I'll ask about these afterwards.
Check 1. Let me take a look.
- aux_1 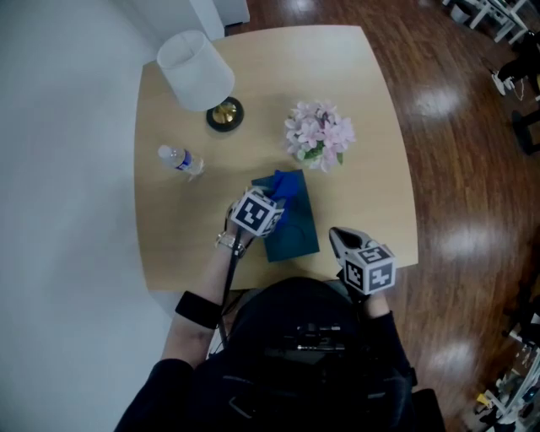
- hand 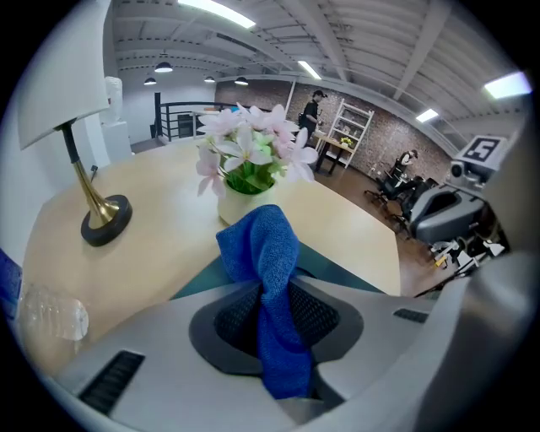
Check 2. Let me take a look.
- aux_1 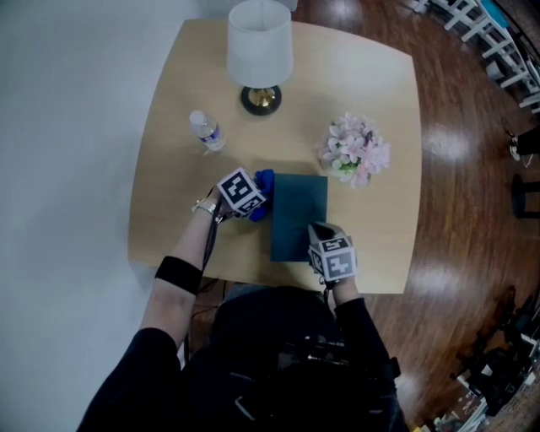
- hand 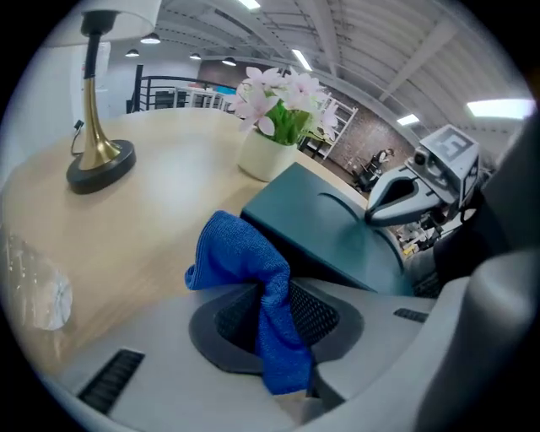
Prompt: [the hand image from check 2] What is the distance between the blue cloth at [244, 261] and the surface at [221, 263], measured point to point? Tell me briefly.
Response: ~2.1 cm

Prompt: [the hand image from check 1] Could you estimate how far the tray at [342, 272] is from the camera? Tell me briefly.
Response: Roughly 14.5 cm from the viewpoint.

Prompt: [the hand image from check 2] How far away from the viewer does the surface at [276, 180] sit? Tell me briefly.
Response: It's about 13.2 cm away.

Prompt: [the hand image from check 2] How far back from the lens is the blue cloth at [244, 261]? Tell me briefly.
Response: The depth is 10.2 cm.

